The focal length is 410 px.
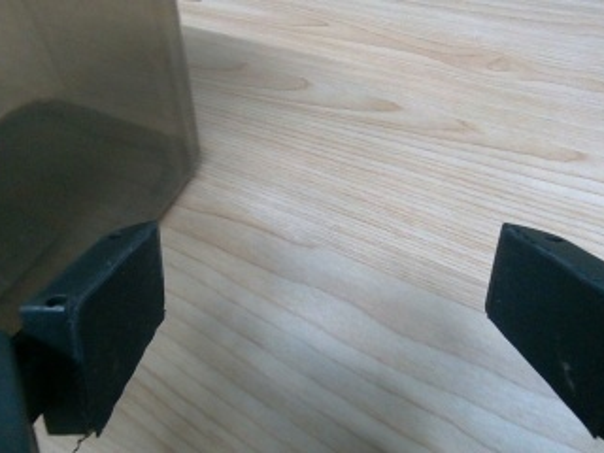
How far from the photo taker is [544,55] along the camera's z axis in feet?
0.759

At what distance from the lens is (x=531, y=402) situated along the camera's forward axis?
12.4 cm

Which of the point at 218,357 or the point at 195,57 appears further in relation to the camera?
the point at 195,57

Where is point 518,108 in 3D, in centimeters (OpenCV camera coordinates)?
(10.6, -5.8, 20.5)

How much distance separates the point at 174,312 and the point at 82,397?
8.0 centimetres

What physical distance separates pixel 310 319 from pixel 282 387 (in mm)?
24

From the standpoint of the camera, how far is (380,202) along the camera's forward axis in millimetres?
171

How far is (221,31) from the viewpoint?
0.260 m

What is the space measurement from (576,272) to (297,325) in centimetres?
8.7

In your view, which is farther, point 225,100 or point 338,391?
point 225,100

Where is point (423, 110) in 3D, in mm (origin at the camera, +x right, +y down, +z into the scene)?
(60, -58, 206)

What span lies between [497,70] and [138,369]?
225 millimetres

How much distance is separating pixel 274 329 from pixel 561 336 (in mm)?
86

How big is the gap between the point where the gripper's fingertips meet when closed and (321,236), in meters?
0.049

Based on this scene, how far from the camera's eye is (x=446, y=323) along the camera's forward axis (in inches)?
5.47

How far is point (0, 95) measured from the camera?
9.3 cm

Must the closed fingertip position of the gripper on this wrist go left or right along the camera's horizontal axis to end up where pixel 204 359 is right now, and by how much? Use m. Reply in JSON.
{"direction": "left", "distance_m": 0.036}

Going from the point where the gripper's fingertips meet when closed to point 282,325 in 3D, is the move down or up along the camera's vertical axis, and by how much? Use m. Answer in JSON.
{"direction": "down", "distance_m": 0.027}

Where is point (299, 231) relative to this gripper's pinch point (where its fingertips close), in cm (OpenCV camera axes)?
(-0.5, -0.5, 5.1)

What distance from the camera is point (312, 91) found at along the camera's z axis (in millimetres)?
218

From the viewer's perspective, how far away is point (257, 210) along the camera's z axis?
0.557ft

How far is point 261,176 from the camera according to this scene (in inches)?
7.15

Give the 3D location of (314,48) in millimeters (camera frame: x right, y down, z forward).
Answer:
(7, -106, 244)

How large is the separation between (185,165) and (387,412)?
0.402ft

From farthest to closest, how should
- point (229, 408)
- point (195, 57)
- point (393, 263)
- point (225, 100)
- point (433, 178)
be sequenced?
point (195, 57) > point (225, 100) > point (433, 178) > point (393, 263) > point (229, 408)

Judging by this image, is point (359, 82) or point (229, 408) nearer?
point (229, 408)

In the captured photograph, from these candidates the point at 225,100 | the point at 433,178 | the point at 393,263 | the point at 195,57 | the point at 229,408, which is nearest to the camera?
the point at 229,408
